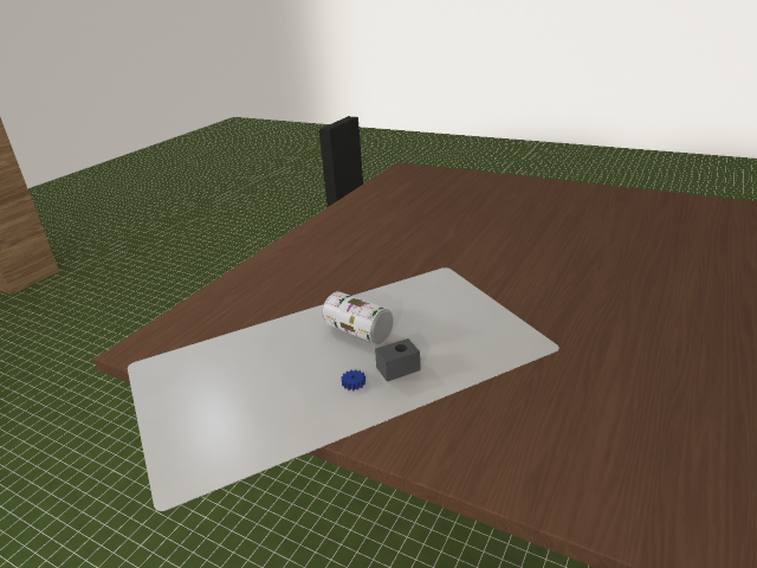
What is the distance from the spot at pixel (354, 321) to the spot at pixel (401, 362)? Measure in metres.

about 0.13m

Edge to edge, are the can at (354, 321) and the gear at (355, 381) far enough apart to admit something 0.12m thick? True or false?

false

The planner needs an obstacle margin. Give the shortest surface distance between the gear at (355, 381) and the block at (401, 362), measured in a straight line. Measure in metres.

about 0.03m

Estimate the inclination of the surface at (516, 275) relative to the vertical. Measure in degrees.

about 90°

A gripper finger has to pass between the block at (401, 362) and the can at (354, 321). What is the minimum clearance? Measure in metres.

about 0.05m

